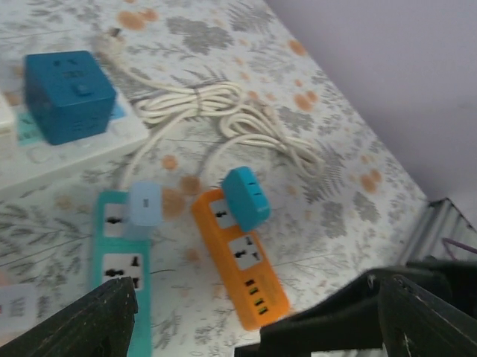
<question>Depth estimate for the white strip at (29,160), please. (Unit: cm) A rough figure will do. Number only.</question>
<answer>29</answer>
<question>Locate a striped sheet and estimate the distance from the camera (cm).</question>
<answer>Not in this picture.</answer>
